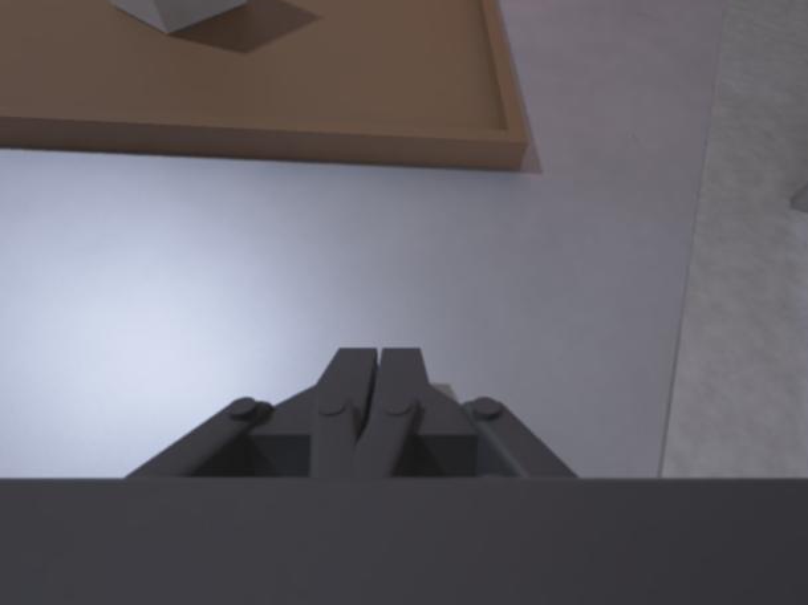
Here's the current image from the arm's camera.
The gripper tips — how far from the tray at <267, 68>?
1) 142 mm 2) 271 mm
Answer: 1) 142 mm
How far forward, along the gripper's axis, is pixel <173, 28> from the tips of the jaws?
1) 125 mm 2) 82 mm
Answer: 1) 125 mm
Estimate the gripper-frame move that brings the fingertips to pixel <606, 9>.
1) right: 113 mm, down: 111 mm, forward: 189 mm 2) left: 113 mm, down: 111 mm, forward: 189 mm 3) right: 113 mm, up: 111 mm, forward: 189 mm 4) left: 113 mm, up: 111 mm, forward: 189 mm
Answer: 3) right: 113 mm, up: 111 mm, forward: 189 mm
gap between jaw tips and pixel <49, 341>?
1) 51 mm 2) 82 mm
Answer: 2) 82 mm
